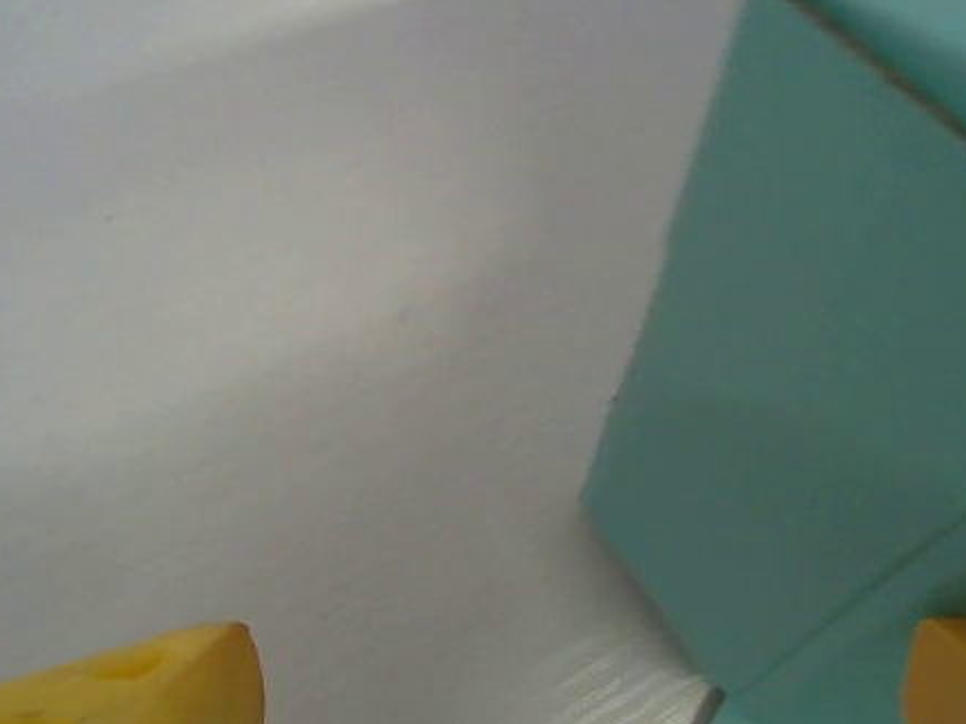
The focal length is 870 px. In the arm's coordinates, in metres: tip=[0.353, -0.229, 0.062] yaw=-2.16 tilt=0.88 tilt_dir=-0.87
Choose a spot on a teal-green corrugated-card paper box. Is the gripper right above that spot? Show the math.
Teal-green corrugated-card paper box: at (934, 381)
Going straight down, the gripper lands at: (480, 675)
Error right in the picture ≈ 0.020 m
Error up in the picture ≈ 0.023 m
Picture right, in the arm's axes = (cos(yaw), sin(yaw)) = (cos(-2.16), sin(-2.16)) = (-0.556, -0.831)
Picture up, in the arm's axes = (-sin(yaw), cos(yaw)) = (0.831, -0.556)
Move = error right × picture right + error up × picture up = 0.020 × (-0.556, -0.831) + 0.023 × (0.831, -0.556) = (0.008, -0.029) m
Target = tip + move = (0.353, -0.229) + (0.008, -0.029) = (0.361, -0.258) m
Length of the move = √(0.008² + (-0.029)²) = 0.030 m
Lined up (within 0.02 m)? 0.030 ≥ 0.02, so no
